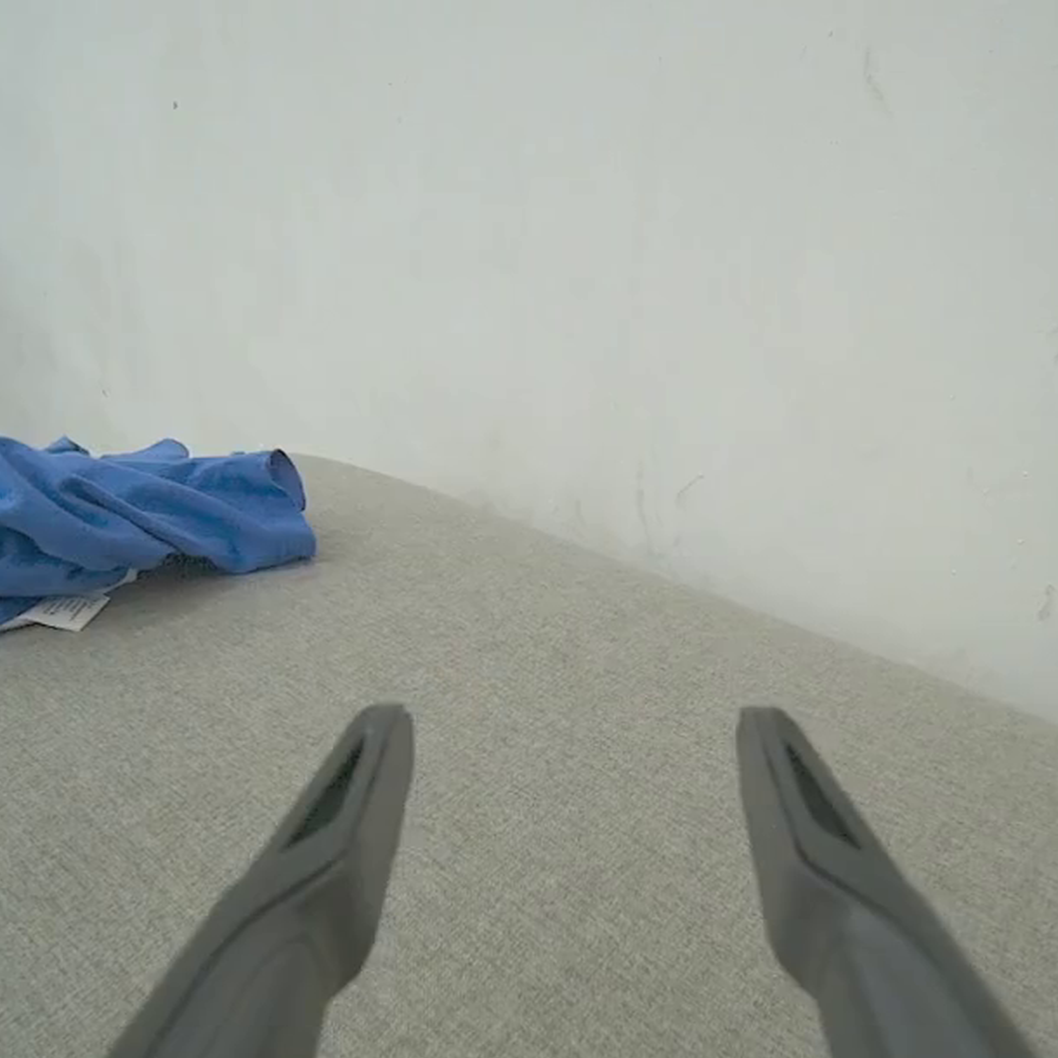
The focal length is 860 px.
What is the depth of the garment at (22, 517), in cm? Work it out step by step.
Real size ≈ 7.7 cm
Endpoints: (13, 439), (36, 623)
Size in the image = sqrt((36 - 13)^2 + (623 - 439)^2) = 185 px
Distance from the camera = focal length * real size / size in the image = 860 * 7.7 / 185 = 35.8 cm
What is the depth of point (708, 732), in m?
0.315
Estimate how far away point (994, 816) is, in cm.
28.8
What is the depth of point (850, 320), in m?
0.453
